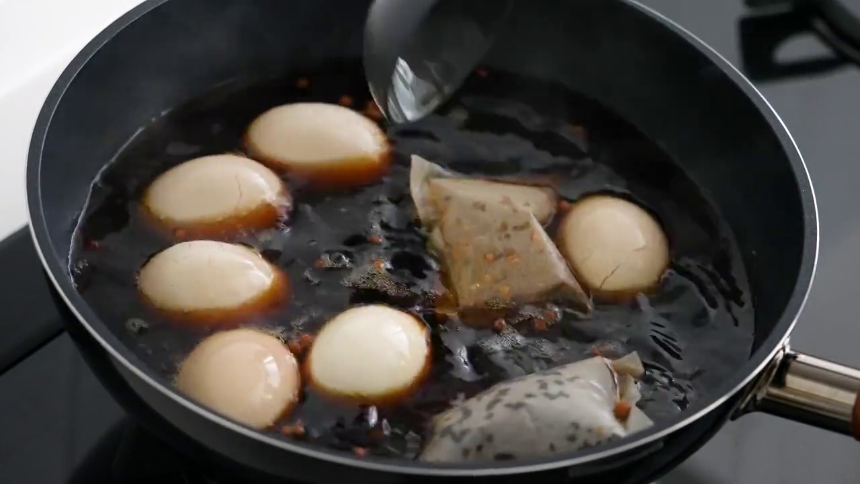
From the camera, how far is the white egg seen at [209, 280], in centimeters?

51.3 cm

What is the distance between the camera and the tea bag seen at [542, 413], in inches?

18.3 in

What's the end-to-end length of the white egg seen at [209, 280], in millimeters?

55 mm

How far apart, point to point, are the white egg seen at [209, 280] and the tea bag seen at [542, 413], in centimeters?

13.6 cm

